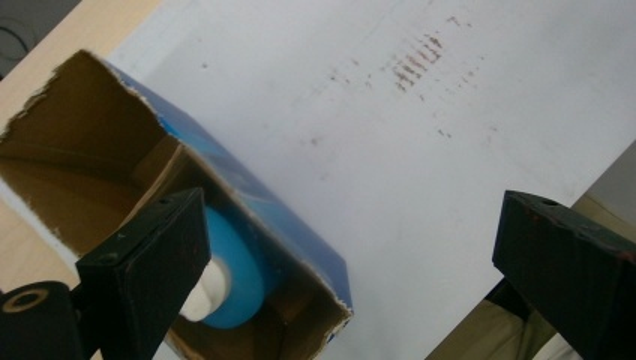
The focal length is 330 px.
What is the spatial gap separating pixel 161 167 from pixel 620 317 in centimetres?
37.9

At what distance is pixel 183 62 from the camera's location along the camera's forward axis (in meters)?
0.38

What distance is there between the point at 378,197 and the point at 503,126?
159 millimetres

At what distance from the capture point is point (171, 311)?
7.7 cm

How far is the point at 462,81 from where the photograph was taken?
363 millimetres

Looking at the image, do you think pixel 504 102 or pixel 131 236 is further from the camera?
pixel 504 102

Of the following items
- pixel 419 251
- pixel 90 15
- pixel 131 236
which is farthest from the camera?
pixel 90 15

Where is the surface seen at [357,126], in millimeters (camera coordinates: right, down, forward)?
(44, -60, 364)

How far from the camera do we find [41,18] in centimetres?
101.9

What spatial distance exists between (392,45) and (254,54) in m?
0.16

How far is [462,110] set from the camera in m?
0.36

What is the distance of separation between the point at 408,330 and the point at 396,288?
4.7cm

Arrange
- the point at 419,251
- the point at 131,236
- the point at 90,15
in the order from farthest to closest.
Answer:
the point at 90,15, the point at 419,251, the point at 131,236

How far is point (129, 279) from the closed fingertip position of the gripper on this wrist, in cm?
7.0

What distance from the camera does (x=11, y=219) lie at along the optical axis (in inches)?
15.35

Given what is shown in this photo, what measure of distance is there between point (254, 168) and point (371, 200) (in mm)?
134

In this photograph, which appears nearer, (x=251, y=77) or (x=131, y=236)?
(x=131, y=236)

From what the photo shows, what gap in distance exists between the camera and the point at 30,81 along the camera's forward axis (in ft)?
1.27

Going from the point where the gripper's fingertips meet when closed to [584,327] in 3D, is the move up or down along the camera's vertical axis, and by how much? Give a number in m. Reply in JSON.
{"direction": "down", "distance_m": 0.023}

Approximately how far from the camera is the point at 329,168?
363 mm

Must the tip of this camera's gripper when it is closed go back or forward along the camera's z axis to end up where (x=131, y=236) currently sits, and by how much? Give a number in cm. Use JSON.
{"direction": "back", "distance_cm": 4.4}

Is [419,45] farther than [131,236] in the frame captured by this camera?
Yes

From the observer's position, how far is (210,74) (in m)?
0.37

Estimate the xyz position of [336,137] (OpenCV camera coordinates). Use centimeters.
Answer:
(2.1, -4.9, 36.4)

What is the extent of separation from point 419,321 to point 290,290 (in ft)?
0.48

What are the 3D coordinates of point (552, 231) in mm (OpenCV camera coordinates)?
(54, 12, 74)

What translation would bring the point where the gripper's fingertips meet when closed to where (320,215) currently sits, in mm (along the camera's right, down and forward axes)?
(-7, 31, 249)
